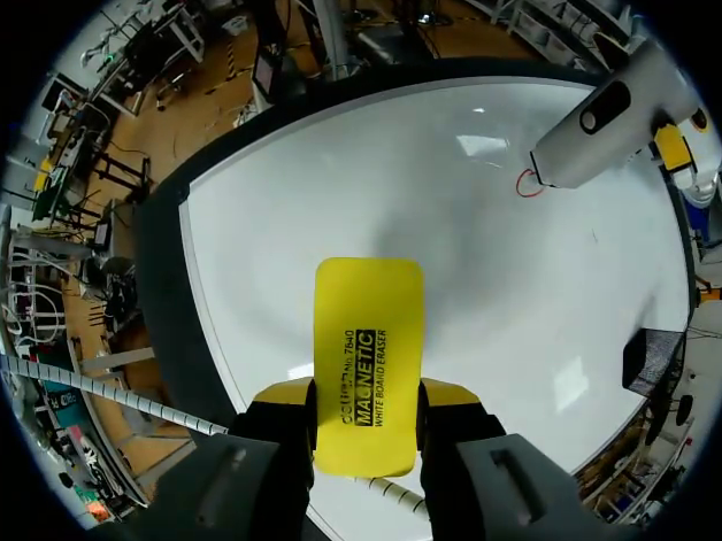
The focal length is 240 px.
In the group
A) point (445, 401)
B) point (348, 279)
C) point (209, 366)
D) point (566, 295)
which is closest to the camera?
point (445, 401)

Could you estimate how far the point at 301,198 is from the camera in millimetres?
219

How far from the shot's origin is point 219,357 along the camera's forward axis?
21.5 centimetres

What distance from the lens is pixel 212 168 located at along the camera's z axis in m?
0.236

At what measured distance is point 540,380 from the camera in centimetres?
17.9

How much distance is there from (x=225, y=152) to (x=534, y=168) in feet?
1.179

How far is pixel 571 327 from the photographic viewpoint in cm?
17.9

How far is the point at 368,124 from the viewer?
0.220 m

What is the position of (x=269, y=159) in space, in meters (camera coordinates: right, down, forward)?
(-0.098, -0.120, 0.228)

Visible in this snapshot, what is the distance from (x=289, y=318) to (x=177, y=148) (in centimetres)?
183.5

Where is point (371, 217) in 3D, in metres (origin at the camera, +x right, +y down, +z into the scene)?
(0.009, -0.047, 0.210)

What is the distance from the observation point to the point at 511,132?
20.4cm

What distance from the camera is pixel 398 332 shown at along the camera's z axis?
92 millimetres

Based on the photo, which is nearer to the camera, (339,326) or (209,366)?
(339,326)

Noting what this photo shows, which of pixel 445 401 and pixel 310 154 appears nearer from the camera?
pixel 445 401

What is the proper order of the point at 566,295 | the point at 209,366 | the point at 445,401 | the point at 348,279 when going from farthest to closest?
the point at 209,366
the point at 566,295
the point at 348,279
the point at 445,401

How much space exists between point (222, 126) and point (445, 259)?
5.312 ft

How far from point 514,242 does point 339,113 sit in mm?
225

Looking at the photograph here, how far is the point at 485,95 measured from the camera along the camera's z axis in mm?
211

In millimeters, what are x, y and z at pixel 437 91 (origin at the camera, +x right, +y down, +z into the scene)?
(88, -211, 217)

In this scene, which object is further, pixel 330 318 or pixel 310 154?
pixel 310 154

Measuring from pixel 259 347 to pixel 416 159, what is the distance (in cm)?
23.5

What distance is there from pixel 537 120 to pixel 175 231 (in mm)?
481
